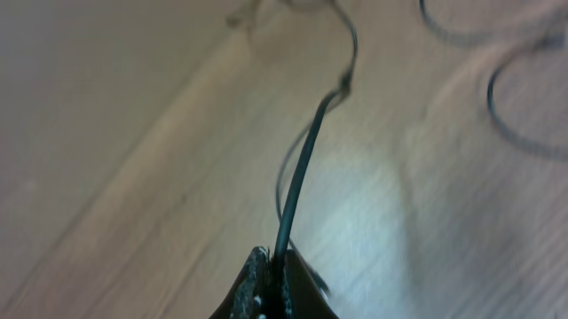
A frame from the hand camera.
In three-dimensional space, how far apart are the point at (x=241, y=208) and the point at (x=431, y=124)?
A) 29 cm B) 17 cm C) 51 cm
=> A)
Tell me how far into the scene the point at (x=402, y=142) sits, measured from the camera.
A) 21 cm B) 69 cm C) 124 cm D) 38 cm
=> D)
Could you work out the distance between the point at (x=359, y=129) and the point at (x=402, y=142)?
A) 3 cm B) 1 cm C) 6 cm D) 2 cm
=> C)
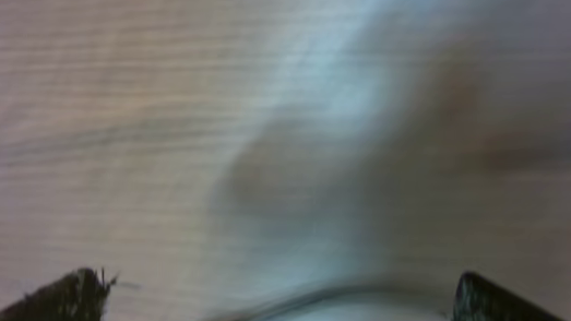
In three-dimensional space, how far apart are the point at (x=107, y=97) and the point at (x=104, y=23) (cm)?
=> 3 cm
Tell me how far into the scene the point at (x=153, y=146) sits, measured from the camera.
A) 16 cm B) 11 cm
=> A)
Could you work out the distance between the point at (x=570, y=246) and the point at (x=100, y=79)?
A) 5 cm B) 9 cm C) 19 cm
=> C)
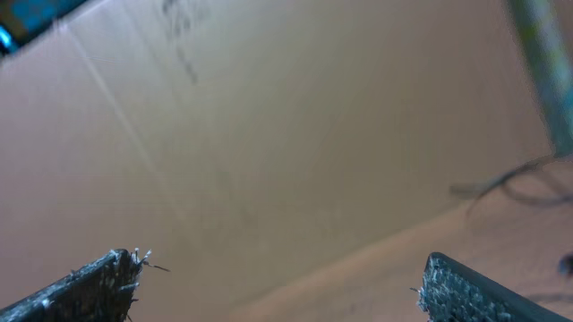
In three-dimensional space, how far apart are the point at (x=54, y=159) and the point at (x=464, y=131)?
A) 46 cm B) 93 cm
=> B)
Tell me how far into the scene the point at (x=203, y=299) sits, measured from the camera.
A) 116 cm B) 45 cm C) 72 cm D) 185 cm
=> C)
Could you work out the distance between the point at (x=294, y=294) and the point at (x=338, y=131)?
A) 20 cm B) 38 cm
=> B)
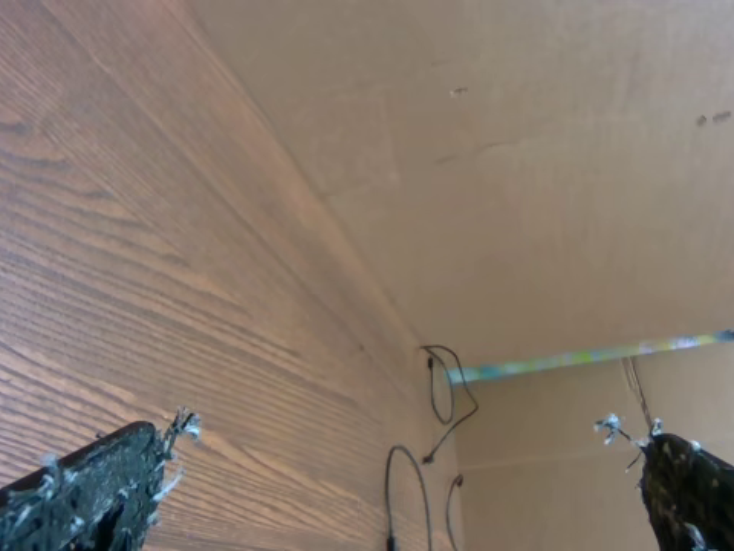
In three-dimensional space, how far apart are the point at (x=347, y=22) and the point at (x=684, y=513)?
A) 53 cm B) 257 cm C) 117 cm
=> A)
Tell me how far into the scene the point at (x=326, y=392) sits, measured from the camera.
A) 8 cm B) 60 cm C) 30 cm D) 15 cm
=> B)
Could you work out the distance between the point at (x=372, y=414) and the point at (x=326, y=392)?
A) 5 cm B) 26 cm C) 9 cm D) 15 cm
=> D)
